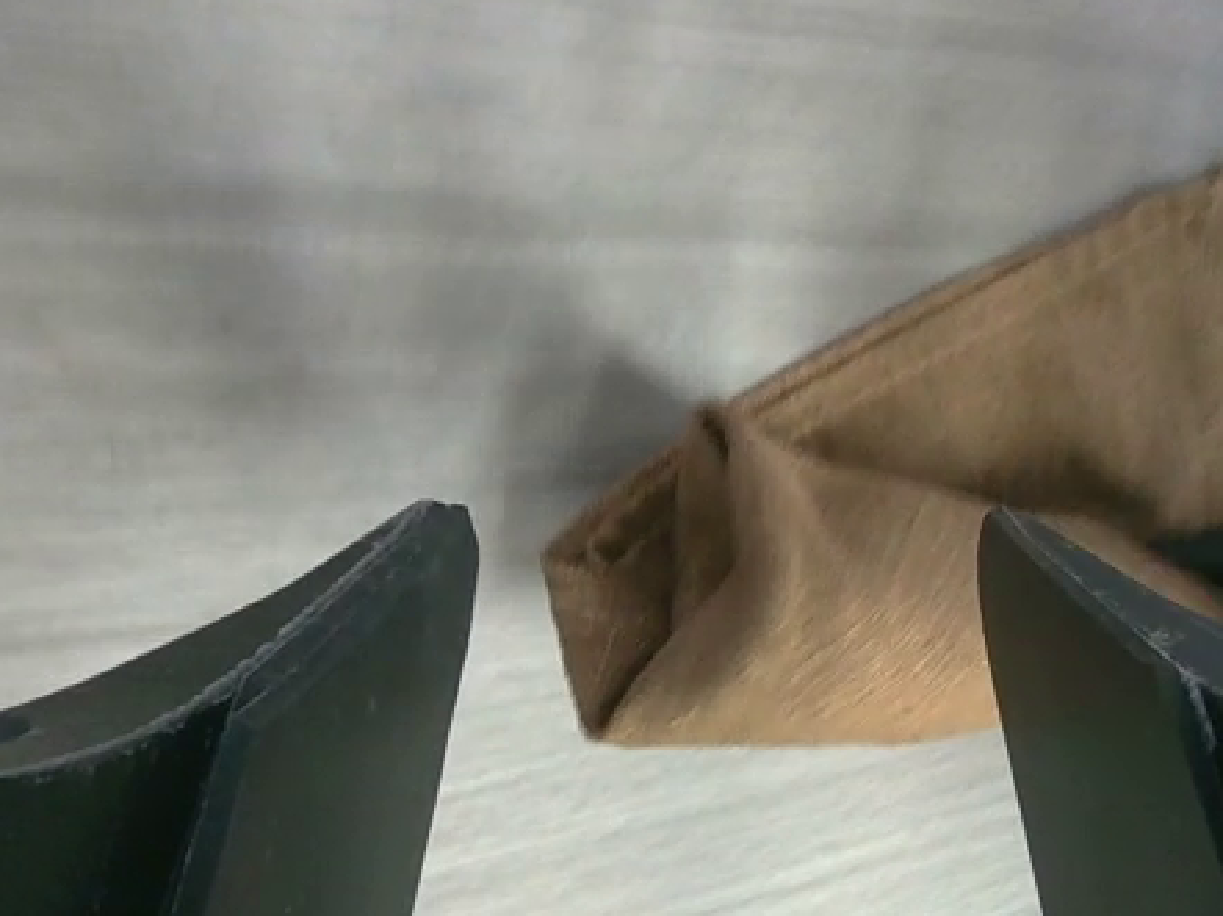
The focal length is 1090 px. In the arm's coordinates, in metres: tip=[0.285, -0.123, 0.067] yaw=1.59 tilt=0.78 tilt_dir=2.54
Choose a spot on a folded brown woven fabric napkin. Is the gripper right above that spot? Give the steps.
Folded brown woven fabric napkin: at (969, 452)
Going straight down, the gripper lands at: (571, 432)
Offset right in the image ≈ 0.095 m
Offset up in the image ≈ -0.019 m
Image right, in the arm's axes = (cos(yaw), sin(yaw)) = (cos(1.59), sin(1.59)) = (-0.019, 1.000)
Image up, in the arm's axes = (-sin(yaw), cos(yaw)) = (-1.000, -0.019)
Move = offset right × image right + offset up × image up = 0.095 × (-0.019, 1.000) + (-0.019) × (-1.000, -0.019) = (0.017, 0.095) m
New position = tip + move = (0.285, -0.123) + (0.017, 0.095) = (0.302, -0.028) m
Distance to move = √(0.017² + 0.095²) = 0.097 m
Lined up (within 0.02 m)? 0.097 ≥ 0.02, so no
